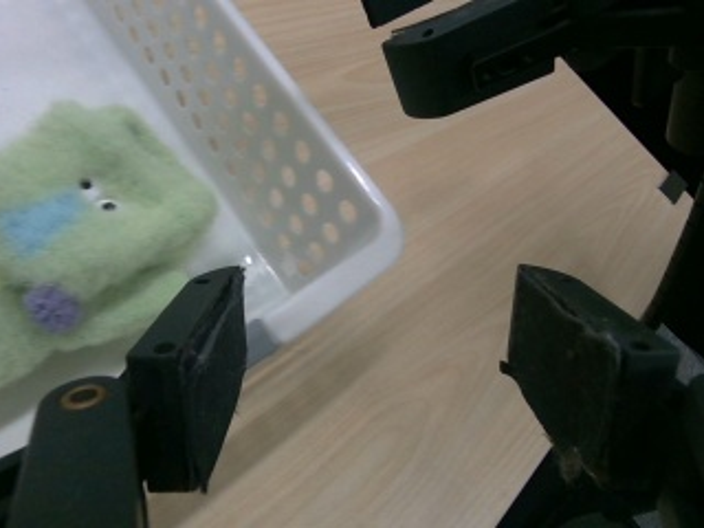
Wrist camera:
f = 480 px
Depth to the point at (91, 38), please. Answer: 10.0 in
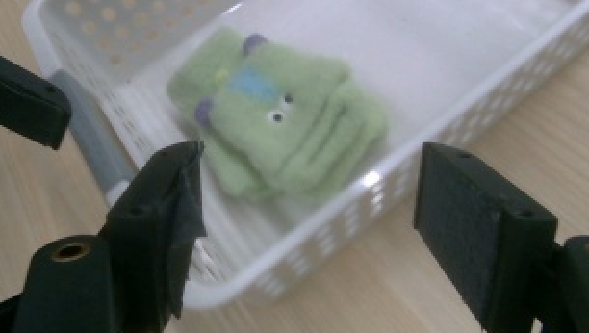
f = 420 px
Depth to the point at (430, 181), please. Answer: 3.8 in
